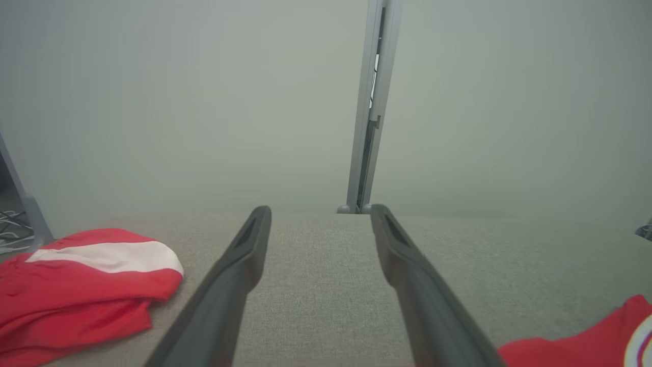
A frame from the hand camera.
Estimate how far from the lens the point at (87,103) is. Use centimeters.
60.0 centimeters
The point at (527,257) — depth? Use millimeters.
354 millimeters
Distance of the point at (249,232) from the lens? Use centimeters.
8.9 centimeters
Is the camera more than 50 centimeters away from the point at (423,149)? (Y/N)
Y
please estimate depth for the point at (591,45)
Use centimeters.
59.0 centimeters
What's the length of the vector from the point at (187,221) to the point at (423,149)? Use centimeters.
58.7 centimeters
